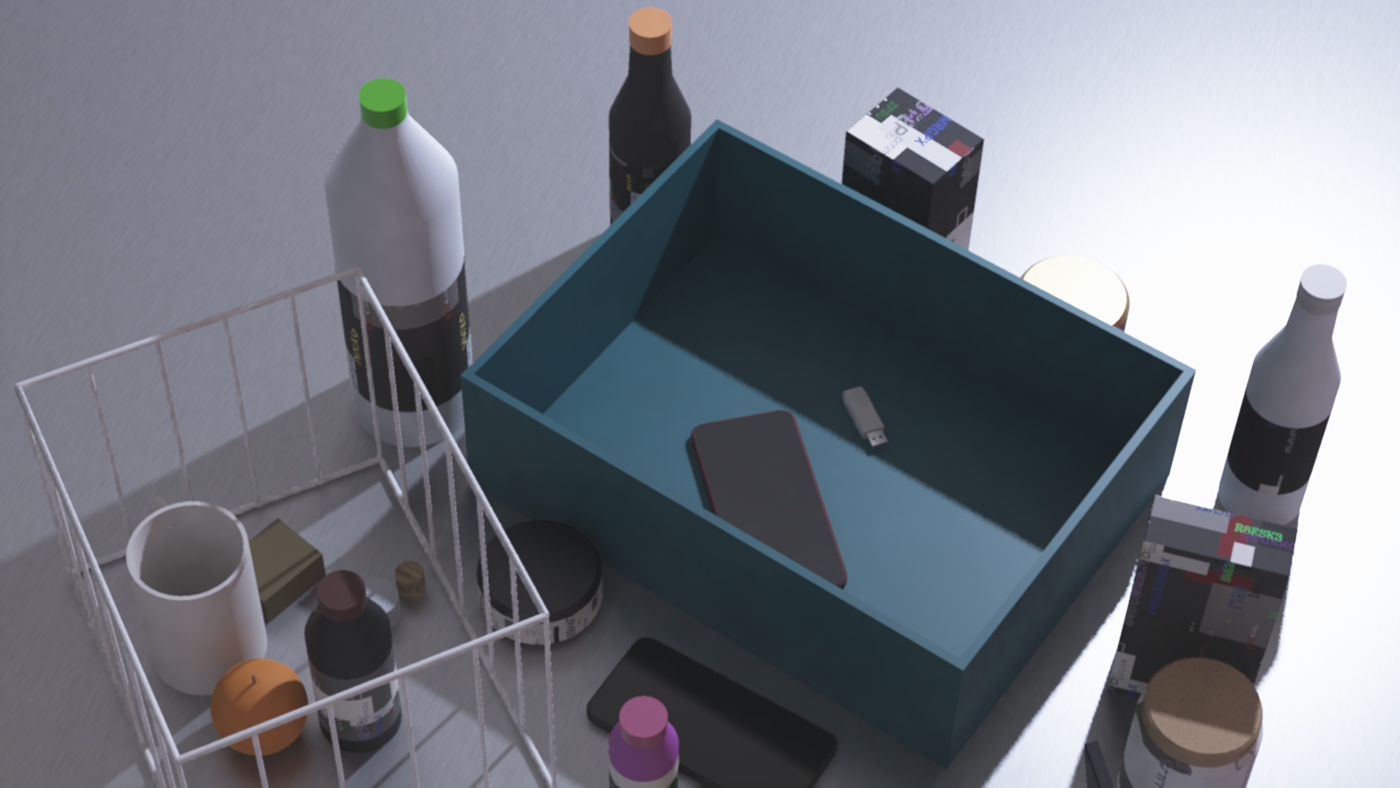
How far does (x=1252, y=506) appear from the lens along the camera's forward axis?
1.893m

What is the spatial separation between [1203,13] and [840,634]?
2.461 ft

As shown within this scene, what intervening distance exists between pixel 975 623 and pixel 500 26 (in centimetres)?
68.0

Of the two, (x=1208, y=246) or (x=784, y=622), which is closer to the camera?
(x=784, y=622)

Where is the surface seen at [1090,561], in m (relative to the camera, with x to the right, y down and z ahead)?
(0.267, 0.114, 1.849)

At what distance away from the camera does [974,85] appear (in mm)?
2179

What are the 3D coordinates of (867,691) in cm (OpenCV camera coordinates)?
(11.0, 19.5, 177.7)

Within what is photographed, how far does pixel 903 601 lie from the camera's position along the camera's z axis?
1.861 meters

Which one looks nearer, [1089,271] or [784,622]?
[784,622]

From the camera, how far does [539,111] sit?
215.3 cm

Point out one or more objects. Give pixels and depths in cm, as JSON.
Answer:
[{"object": "bottle", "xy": [400, 264], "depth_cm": 178.8}]

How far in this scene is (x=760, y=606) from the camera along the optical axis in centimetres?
178.8

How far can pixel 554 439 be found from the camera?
1808 mm

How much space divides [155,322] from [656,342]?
37.2 cm

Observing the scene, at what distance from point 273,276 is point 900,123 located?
1.589 feet

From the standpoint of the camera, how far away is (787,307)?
6.645 feet

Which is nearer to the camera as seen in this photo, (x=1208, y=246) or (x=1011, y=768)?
(x=1011, y=768)

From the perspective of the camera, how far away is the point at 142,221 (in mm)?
2072
